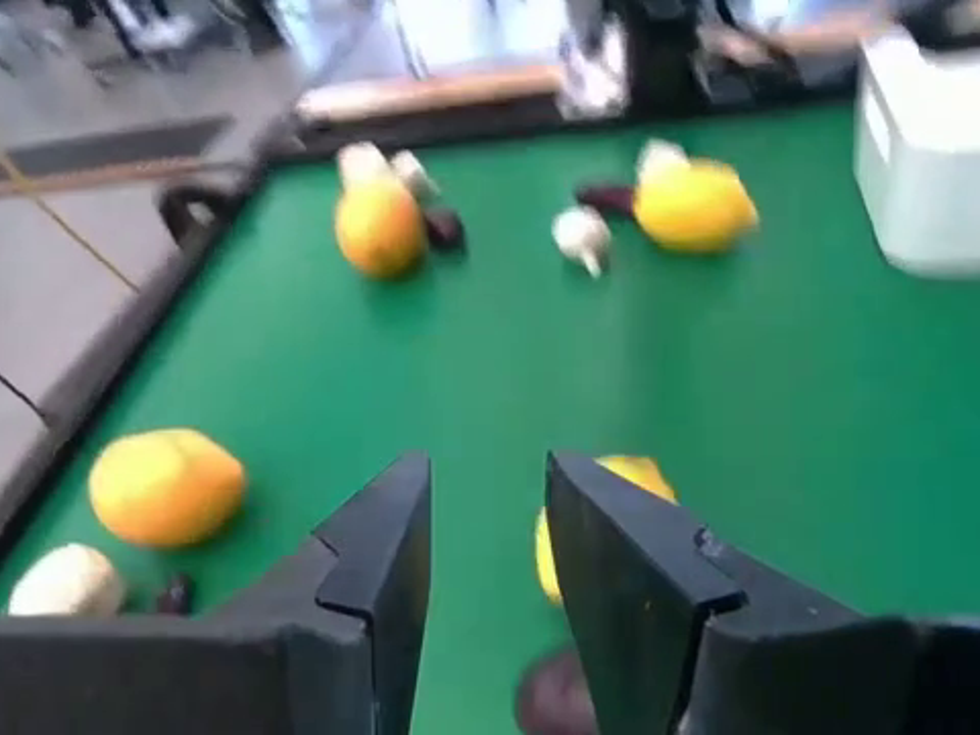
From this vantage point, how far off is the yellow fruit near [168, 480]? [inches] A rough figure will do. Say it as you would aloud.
Twelve inches
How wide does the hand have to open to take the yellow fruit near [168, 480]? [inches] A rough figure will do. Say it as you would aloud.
Three inches
